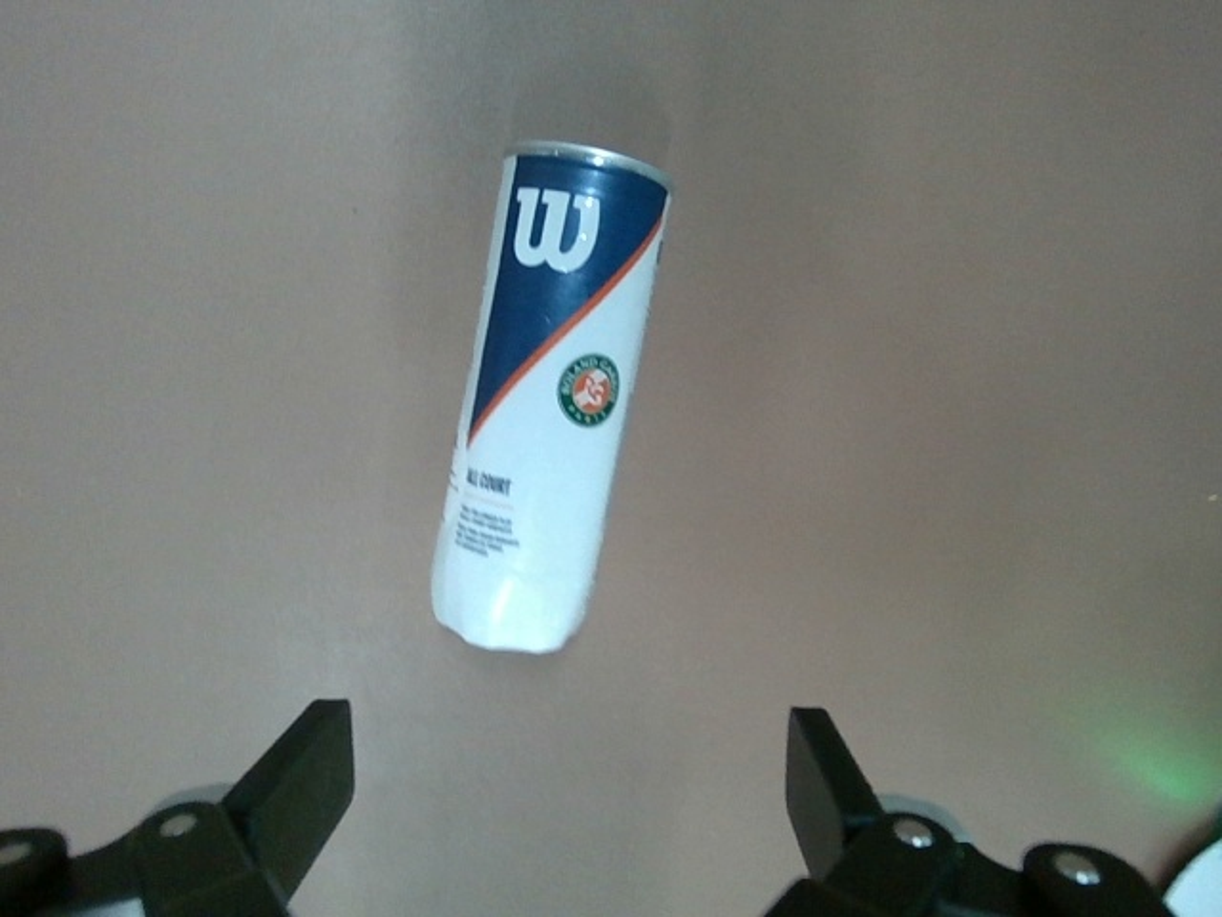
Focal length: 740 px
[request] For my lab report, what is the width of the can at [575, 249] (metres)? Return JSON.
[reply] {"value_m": 0.068}
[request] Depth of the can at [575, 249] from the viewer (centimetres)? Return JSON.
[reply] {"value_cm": 29.3}
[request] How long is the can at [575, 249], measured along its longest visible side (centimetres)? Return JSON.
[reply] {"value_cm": 21.1}
